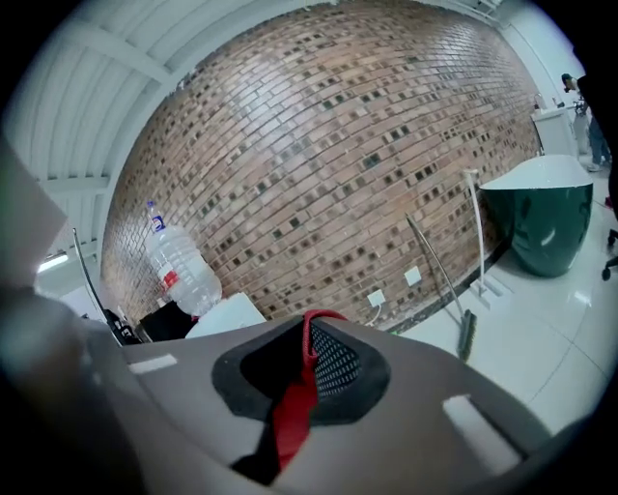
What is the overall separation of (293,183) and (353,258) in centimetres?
49.4

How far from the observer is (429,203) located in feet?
2.096

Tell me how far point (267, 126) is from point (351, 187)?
53.4cm

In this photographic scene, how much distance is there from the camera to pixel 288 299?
84.7cm

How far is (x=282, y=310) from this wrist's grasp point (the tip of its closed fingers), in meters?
0.863

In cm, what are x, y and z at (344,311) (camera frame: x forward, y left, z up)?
(83.8, -22.5, -41.0)

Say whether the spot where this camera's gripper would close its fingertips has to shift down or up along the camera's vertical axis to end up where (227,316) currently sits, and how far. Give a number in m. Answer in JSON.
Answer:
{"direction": "down", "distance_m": 0.266}

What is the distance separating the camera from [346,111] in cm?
56.7

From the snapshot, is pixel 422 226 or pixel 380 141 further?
pixel 422 226

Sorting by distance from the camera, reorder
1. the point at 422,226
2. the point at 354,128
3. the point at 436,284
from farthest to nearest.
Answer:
the point at 436,284, the point at 422,226, the point at 354,128

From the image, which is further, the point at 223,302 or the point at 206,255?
the point at 206,255

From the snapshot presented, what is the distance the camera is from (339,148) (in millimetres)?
622

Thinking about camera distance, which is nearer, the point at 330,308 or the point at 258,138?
the point at 258,138

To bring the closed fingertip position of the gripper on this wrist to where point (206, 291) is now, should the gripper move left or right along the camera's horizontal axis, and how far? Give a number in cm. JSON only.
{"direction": "left", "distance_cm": 47.0}

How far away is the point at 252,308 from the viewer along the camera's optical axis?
2.378 feet

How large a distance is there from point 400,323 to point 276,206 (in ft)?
3.449

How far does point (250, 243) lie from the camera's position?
78.1cm

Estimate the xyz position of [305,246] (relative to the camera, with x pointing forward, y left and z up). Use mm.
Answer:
(756, 10, -6)

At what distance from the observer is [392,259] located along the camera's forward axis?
2.402 ft

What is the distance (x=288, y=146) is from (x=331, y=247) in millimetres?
556

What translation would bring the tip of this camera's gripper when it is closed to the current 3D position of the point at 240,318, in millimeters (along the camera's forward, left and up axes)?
(516, 312, -299)

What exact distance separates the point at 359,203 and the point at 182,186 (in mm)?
1065

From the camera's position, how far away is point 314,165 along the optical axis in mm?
654

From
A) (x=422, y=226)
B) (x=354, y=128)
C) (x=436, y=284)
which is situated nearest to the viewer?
(x=354, y=128)

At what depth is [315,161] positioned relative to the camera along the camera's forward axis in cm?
64.9

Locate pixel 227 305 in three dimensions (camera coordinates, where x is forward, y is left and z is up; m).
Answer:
(0.627, 0.388, -0.296)

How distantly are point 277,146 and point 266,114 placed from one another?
203mm
